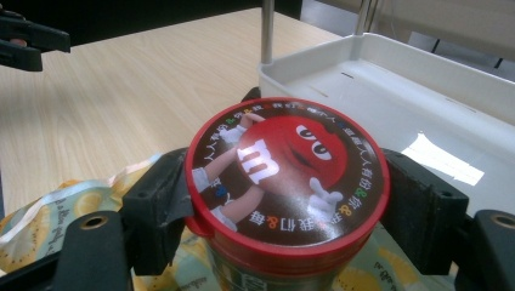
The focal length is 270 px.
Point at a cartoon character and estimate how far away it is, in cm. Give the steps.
Position in the image: (288, 154)
Edges: (193, 176), (345, 161)
Apparent size = sqrt((345 - 193)**2 + (176 - 161)**2) = 153 px
Real size ~ 4.7 cm
Depth = focal length * real size / apparent size = 270 * 4.7 / 153 = 8.3 cm
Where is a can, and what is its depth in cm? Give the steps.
Position in the image: (288, 178)
Edges: (191, 194), (388, 194)
Apparent size = 388 - 191 = 197 px
Real size ~ 5.6 cm
Depth = focal length * real size / apparent size = 270 * 5.6 / 197 = 7.7 cm
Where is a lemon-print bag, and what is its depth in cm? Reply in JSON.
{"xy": [379, 269], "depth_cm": 16.3}
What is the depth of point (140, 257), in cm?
6.9
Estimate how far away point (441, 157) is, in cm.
25.9
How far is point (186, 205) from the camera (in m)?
0.074
